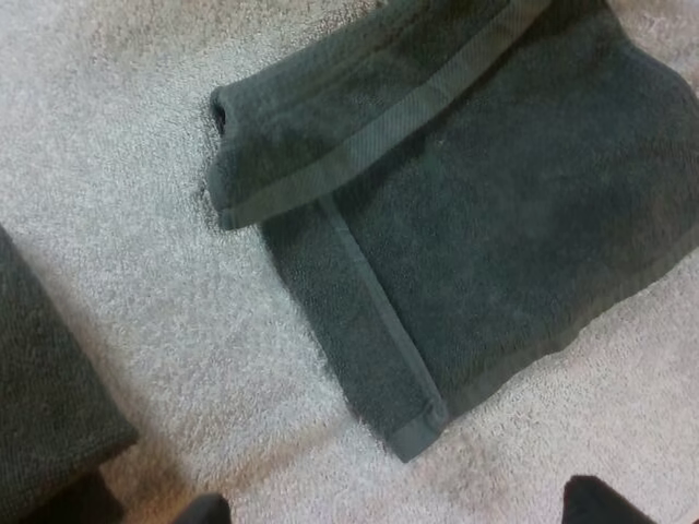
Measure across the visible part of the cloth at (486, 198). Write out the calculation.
True size ~ 19.2 cm
Endpoints: (359, 22), (579, 328)
Size in pixels = sqrt((579 - 359)**2 + (328 - 22)**2) = 377 px
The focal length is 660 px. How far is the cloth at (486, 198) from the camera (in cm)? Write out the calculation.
Distance from the camera = focal length * true size / size in pixels = 660 * 19.2 / 377 = 33.6 cm
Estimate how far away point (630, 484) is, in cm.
33.3
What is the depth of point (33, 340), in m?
0.231
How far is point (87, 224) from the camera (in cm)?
30.7
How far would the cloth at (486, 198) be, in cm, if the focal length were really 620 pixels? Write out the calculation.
Distance from the camera = focal length * true size / size in pixels = 620 * 19.2 / 377 = 31.6 cm
